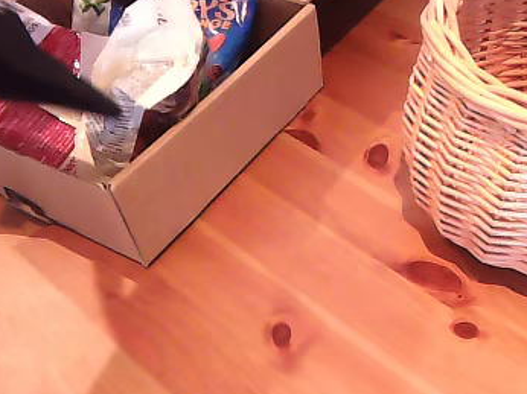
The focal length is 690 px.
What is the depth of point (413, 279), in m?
0.402
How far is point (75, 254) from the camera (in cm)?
43.2
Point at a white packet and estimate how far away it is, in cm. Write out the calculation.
Pixel: (148, 66)
Endpoints: (107, 40), (181, 114)
Apparent size = √((181 - 107)² + (114 - 40)²) = 105 px
Physical size ≈ 5.8 cm
Depth = focal length × physical size / apparent size = 690 × 5.8 / 105 = 38.1 cm
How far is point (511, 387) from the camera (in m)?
0.356
